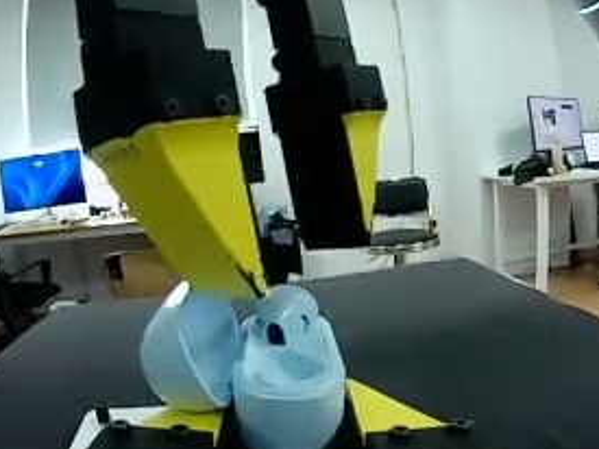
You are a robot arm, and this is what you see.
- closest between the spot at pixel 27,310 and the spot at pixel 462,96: the spot at pixel 27,310
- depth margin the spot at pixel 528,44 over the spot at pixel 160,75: 2.62m
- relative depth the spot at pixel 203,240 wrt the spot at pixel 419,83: -2.79m
